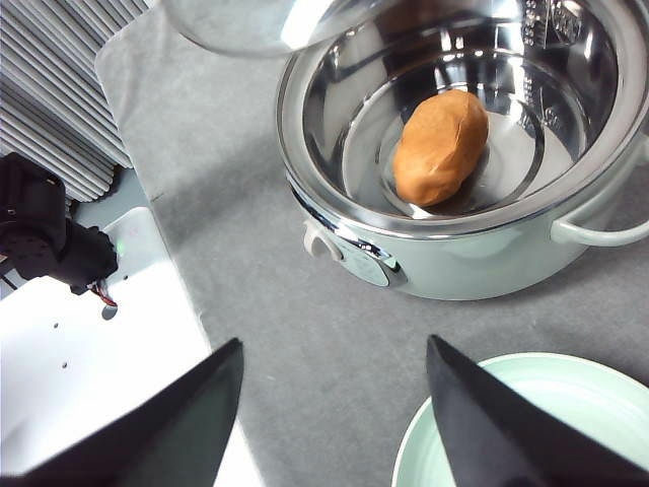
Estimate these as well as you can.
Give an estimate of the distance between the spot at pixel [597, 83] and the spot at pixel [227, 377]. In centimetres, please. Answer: Approximately 30.5 centimetres.
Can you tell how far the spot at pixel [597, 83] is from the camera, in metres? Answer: Approximately 0.298 metres.
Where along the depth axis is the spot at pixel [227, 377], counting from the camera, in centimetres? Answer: Approximately 10.5 centimetres.
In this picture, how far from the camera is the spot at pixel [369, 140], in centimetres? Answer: Approximately 41.2 centimetres.
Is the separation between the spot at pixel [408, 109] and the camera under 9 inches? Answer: Nope.
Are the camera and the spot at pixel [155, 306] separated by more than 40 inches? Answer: Nope.
